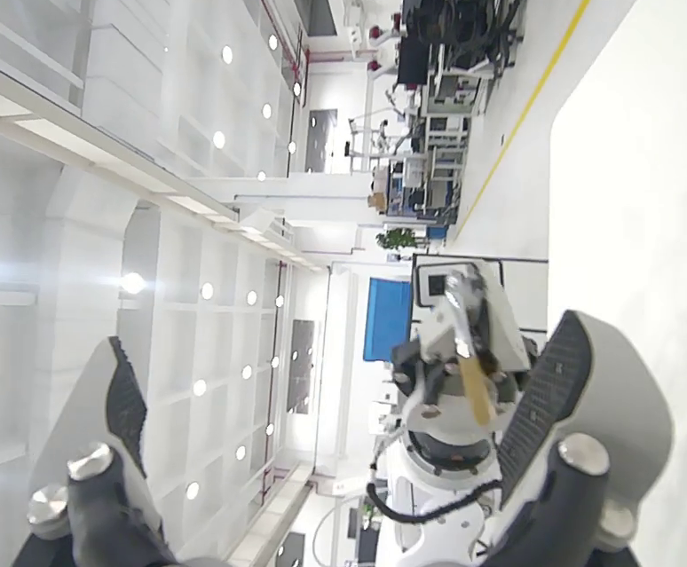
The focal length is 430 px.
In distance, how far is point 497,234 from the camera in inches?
168.13

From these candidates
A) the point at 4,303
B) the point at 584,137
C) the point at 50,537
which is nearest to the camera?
the point at 50,537

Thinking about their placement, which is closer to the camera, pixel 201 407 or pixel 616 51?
pixel 616 51

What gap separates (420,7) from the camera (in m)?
5.131

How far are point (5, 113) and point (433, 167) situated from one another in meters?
5.193

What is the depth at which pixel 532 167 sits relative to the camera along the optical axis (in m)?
3.472

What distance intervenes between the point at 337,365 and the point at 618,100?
720.4 cm

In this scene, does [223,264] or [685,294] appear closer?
[685,294]

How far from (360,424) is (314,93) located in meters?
6.133

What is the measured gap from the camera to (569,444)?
0.085 meters

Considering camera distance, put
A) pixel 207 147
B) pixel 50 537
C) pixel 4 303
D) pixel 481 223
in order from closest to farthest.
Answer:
1. pixel 50 537
2. pixel 4 303
3. pixel 481 223
4. pixel 207 147

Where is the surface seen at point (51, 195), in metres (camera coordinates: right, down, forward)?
(-2.633, -0.818, 3.736)

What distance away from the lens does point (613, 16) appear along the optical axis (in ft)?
7.461

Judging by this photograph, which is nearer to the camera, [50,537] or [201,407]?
[50,537]

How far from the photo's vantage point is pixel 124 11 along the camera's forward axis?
4053 mm

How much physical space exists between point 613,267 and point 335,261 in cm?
740.2

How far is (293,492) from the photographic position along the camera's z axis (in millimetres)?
7359

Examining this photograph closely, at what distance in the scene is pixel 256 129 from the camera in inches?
277.80

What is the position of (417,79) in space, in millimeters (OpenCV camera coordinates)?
(1061, -2743, 5987)

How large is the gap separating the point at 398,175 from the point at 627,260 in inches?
247.50

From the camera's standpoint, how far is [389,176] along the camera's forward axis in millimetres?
6550

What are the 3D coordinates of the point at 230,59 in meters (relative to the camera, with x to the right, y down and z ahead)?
(-1.600, -3.313, 6.365)

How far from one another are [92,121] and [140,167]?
1.932 ft
